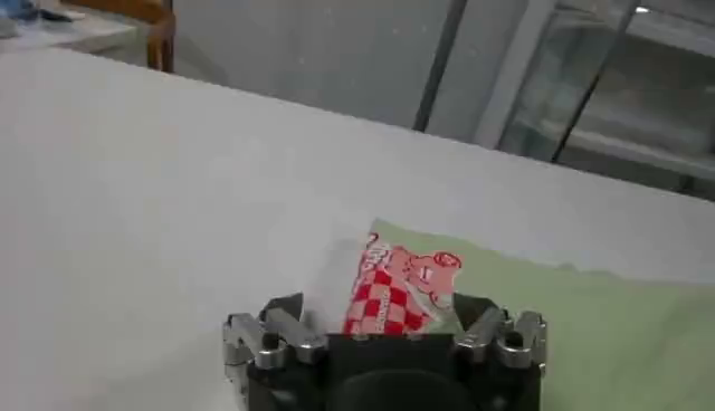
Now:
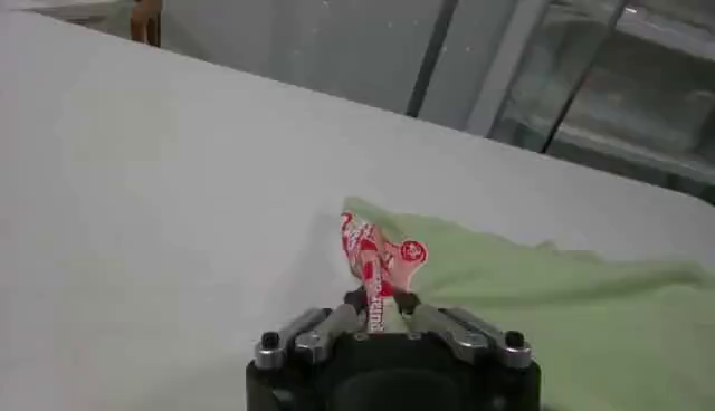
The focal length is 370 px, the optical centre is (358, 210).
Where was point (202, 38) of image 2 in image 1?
[214, 55]
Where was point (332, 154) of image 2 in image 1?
[347, 175]
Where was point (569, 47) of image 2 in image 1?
[577, 53]
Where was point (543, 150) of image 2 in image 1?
[555, 157]
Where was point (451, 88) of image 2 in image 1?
[460, 96]
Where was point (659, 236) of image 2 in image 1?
[677, 246]
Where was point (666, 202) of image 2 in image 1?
[683, 210]
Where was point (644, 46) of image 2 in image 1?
[654, 47]
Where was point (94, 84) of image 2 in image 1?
[119, 115]
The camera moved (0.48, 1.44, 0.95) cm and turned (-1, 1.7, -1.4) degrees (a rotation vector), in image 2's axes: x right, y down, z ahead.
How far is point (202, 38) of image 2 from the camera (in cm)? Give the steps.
Match in image 1: (214, 55)
Lens distortion: small
With the camera's turn undone = (214, 55) rotated by (1, -1.7, 1.4) degrees = (204, 42)
Disparity in y = 42 - 38 = 4 px, too small to triangulate
Depth ≈ 166.5 cm
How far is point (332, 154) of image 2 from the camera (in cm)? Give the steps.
Match in image 1: (347, 175)
Lens distortion: small
With the camera's turn undone = (347, 175) rotated by (1, -1.7, 1.4) degrees = (337, 168)
Disparity in y = 168 - 154 = 14 px
Pixels from centre = 168 - 210 = -42 px
Depth = (focal length · move down - pixels from centre · move ahead) / disparity = (370 · 1.44 - (-42) · 0.95) / 14 = (532.8 - (-39.9)) / 14 = 572.7 / 14 = 40.9 cm
